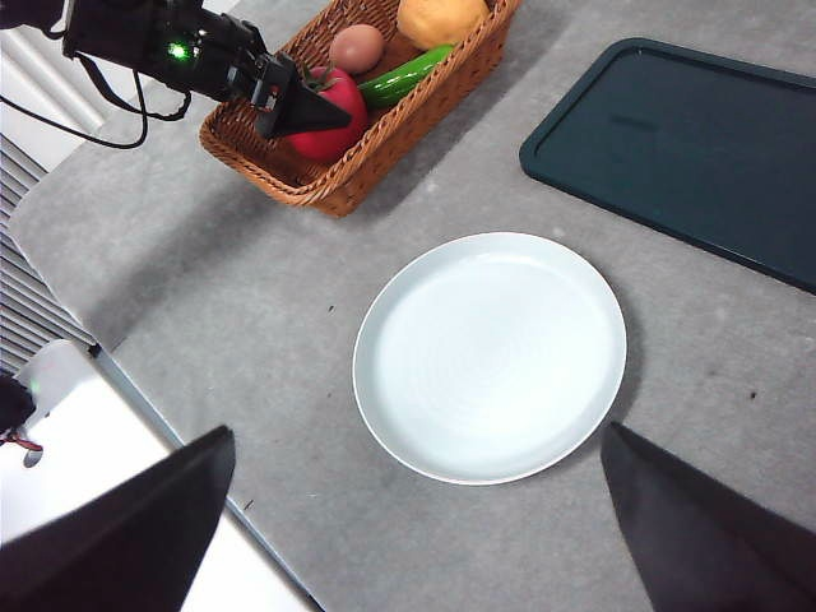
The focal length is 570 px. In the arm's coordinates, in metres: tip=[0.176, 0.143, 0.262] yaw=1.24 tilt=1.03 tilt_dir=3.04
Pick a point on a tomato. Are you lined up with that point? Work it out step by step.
Tomato: pixel (329, 144)
Where the gripper would land if lowered straight down: (574, 608)
Offset right in the picture ~ -0.151 m
Offset up in the picture ~ 0.362 m
Picture right, in the arm's axes = (cos(yaw), sin(yaw)) = (cos(1.24), sin(1.24)) = (0.325, 0.946)
Picture up, in the arm's axes = (-sin(yaw), cos(yaw)) = (-0.946, 0.325)
Move = offset right * picture right + offset up * picture up = -0.151 * (0.325, 0.946) + 0.362 * (-0.946, 0.325) = (-0.392, -0.025) m
New position = tip + move = (0.176, 0.143) + (-0.392, -0.025) = (-0.216, 0.118) m
Length of the move = sqrt((-0.392)**2 + (-0.025)**2) = 0.393 m
Lined up (within 0.02 m)? 0.393 >= 0.02, so no
